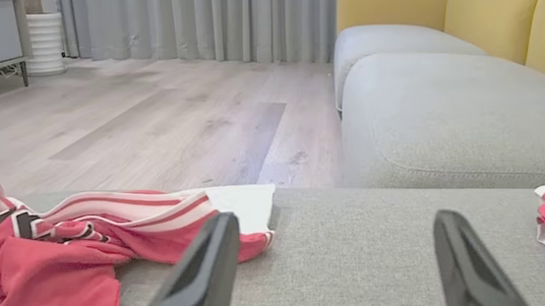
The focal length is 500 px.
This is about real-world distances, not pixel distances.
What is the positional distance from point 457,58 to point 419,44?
427mm

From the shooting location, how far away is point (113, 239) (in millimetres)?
344

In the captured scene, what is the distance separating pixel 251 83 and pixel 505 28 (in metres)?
1.585

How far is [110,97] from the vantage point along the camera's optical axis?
269.0cm

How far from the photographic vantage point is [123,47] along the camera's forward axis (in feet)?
12.927

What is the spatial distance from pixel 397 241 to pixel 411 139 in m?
0.399

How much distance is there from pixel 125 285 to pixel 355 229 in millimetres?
174

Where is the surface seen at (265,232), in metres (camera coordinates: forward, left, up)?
(0.353, 0.004, -0.057)

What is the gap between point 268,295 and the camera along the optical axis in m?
0.309

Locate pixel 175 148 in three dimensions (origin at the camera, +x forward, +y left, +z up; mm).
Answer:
(1847, 341, 12)

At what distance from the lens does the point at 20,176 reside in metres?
1.612

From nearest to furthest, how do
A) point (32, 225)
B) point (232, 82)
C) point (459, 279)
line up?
point (459, 279), point (32, 225), point (232, 82)

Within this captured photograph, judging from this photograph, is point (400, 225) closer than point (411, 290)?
No

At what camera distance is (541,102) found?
2.881 feet

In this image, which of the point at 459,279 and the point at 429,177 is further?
the point at 429,177

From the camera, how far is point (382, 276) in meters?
0.322

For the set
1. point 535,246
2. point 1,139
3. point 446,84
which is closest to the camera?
point 535,246

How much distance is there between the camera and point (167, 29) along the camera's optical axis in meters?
3.869

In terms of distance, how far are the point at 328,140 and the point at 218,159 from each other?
45.3cm

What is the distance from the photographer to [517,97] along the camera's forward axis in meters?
0.906

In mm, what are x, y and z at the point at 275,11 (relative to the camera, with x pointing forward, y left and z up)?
(3733, -32, 1030)

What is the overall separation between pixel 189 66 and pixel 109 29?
77.3cm

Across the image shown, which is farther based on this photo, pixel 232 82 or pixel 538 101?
pixel 232 82
